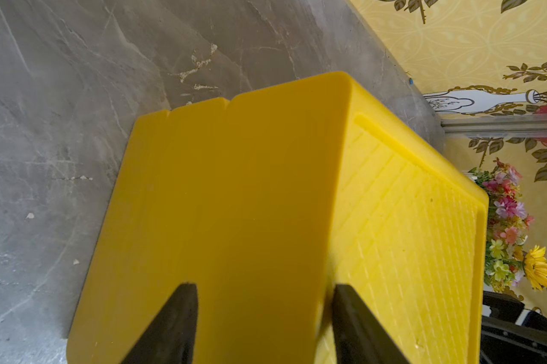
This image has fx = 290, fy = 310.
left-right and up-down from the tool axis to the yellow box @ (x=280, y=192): 0.8 centimetres to the right; 2.7 centimetres up
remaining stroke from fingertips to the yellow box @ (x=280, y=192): 2.0 centimetres
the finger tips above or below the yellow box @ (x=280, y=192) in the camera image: below
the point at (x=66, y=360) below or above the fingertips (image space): below
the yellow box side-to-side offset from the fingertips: 0.8 centimetres to the right
